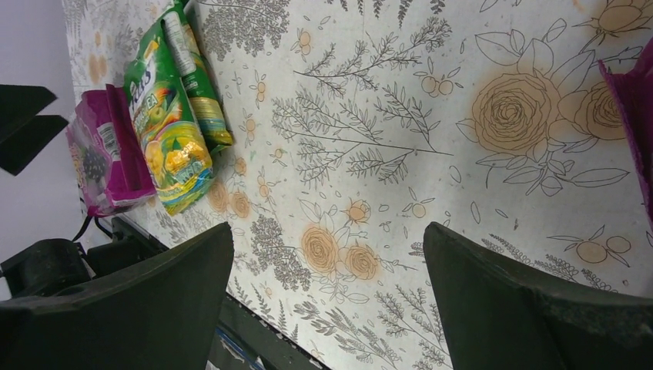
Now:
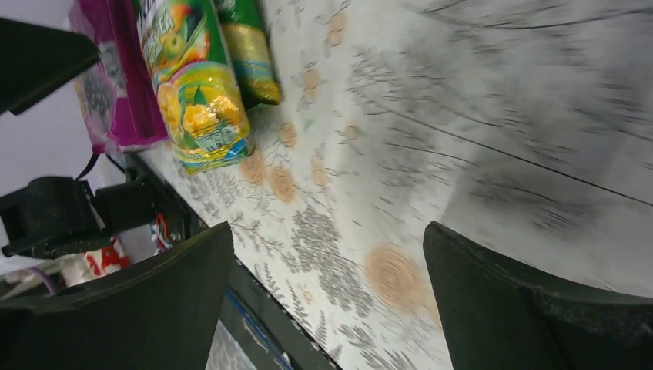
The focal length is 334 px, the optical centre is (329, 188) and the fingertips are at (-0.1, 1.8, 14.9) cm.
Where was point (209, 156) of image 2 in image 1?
[185, 187]
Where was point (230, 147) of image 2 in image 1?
[198, 174]
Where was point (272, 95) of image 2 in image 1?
[227, 140]
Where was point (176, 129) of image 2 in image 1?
[160, 172]
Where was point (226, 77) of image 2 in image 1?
[193, 129]
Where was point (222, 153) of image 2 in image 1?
[193, 180]
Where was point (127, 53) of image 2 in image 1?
[121, 130]
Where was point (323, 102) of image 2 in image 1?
[259, 138]
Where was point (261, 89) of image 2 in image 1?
[219, 136]
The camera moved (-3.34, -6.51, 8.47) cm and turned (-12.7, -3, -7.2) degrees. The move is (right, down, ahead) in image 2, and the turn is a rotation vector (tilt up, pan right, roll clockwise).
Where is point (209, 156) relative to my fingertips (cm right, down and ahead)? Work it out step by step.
In image 1: (185, 187)
Lens distortion: small
Corrected for the turn = (185, 187) rotated by (12.7, 3, 7.2) degrees = (207, 95)
Shift in y = 95 - 156 = -61 px
Pixels from centre = 95 - 188 = -93 px
Depth = (focal length * move down - pixels from centre * move ahead) / shift = (334 * (-6.51) - (-93) * 8.47) / (-61) = (-2174.34 - (-787.71)) / (-61) = -1386.63 / (-61) = 22.7 cm
Right of the camera = (x - centre x) * depth / focal length = (209 - 329) * 22.7 / 334 = -8.2 cm
Down from the camera = (y - centre y) * depth / focal length = (156 - 188) * 22.7 / 334 = -2.2 cm
Offset = (right, down, depth) - fingertips = (-8.2, -2.2, 22.7) - (-0.1, 1.8, 14.9) = (-8.1, -4.0, 7.8) cm
Between the fingers? no
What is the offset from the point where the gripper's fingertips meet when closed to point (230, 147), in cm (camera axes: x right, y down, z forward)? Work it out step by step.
In image 1: (198, 174)
Lens distortion: small
Corrected for the turn = (198, 174) rotated by (12.7, 3, 7.2) degrees = (221, 83)
Shift in y = 83 - 147 = -64 px
Pixels from centre = 83 - 188 = -105 px
Depth = (focal length * move down - pixels from centre * move ahead) / shift = (334 * (-6.51) - (-105) * 8.47) / (-64) = (-2174.34 - (-889.35)) / (-64) = -1284.99 / (-64) = 20.1 cm
Right of the camera = (x - centre x) * depth / focal length = (230 - 329) * 20.1 / 334 = -6.0 cm
Down from the camera = (y - centre y) * depth / focal length = (147 - 188) * 20.1 / 334 = -2.5 cm
Offset = (right, down, depth) - fingertips = (-6.0, -2.5, 20.1) - (-0.1, 1.8, 14.9) = (-5.9, -4.3, 5.2) cm
Between the fingers? no
